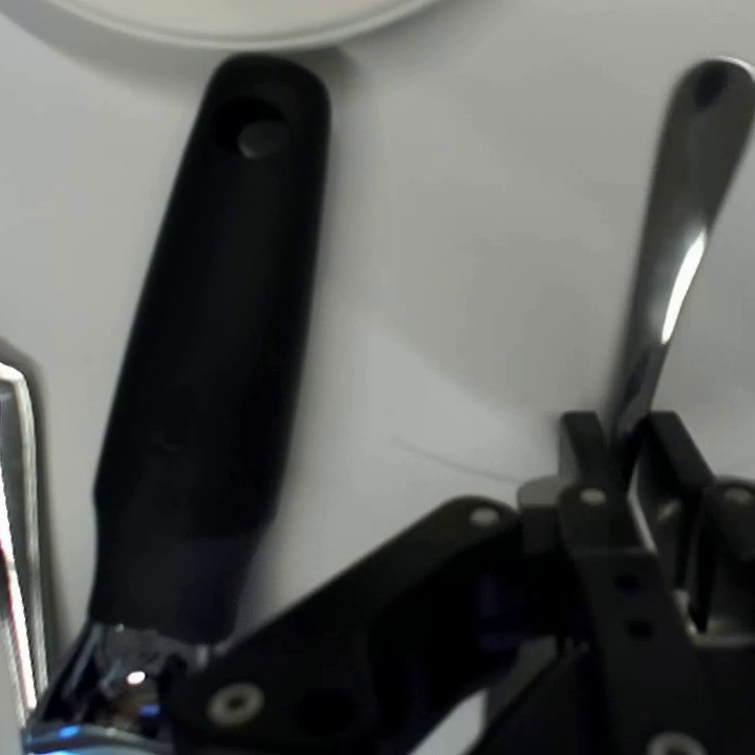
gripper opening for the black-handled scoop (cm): 3.3
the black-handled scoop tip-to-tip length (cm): 11.4
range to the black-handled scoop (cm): 15.2
